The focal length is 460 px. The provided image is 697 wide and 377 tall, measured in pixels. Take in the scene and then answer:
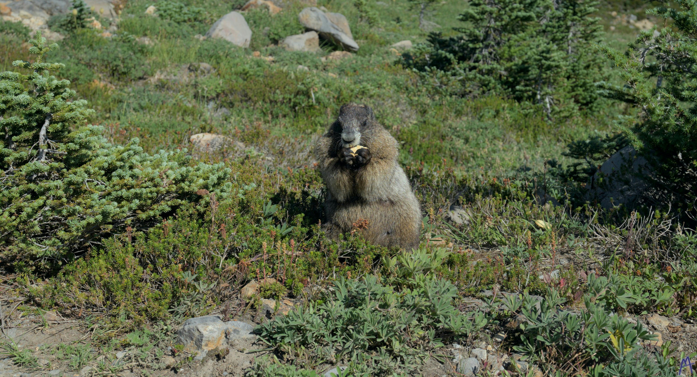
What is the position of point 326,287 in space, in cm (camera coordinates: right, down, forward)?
(-22, 99, 463)

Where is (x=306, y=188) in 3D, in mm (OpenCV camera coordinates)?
(-622, -6, 6883)

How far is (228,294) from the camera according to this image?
14.1 feet

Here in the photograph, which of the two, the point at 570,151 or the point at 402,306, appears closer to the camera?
the point at 402,306

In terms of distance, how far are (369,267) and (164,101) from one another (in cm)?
760

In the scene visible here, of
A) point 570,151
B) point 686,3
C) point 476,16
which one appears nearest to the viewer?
point 686,3

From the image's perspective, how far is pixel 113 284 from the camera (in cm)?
400

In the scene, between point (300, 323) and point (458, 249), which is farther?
point (458, 249)

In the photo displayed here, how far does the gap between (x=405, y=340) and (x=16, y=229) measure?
3604mm

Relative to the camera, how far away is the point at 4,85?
4051 millimetres

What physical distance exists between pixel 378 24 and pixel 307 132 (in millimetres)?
16851

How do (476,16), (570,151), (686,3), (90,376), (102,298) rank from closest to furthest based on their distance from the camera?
1. (90,376)
2. (102,298)
3. (686,3)
4. (570,151)
5. (476,16)

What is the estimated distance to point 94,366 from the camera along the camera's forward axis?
3.49 metres

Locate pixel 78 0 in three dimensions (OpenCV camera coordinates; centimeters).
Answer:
(-872, -609, 1486)

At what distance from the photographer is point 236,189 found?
5773mm

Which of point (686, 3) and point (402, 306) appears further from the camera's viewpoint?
point (686, 3)

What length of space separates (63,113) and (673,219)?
22.0ft

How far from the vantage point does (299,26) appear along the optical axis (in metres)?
18.3

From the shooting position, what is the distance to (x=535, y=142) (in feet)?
34.3

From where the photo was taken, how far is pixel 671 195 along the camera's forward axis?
556 cm

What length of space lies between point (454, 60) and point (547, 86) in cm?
277

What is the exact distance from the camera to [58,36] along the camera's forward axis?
14.3 m

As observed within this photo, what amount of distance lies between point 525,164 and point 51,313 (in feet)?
24.5
